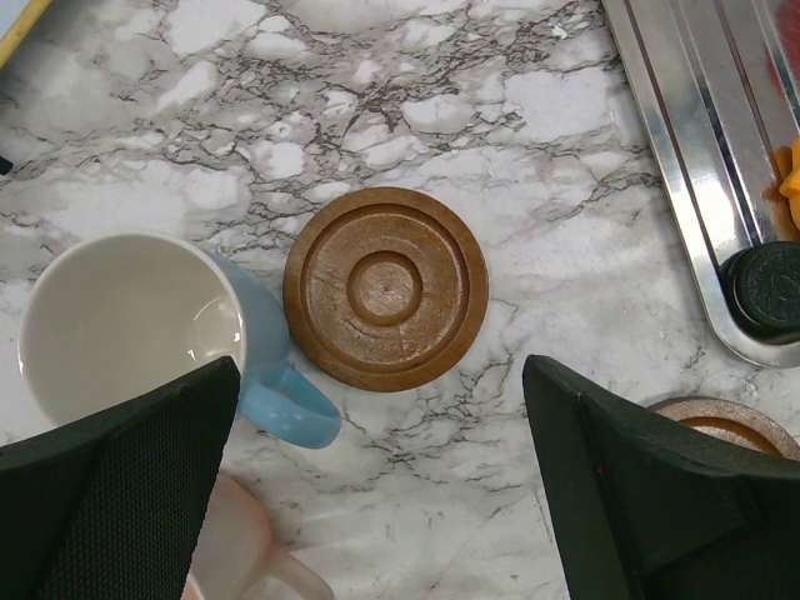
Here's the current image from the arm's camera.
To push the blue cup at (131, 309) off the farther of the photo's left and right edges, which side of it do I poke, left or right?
left
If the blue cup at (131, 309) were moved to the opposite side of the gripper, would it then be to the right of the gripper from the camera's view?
yes
